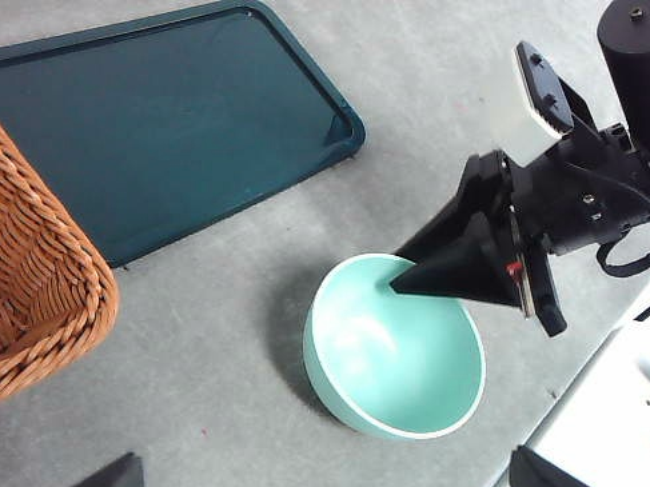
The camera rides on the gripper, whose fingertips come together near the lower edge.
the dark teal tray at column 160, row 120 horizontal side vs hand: Left.
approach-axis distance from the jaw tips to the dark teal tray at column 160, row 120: 33.5 cm.
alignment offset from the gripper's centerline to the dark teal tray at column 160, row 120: 11.7 cm left, 5.4 cm up.
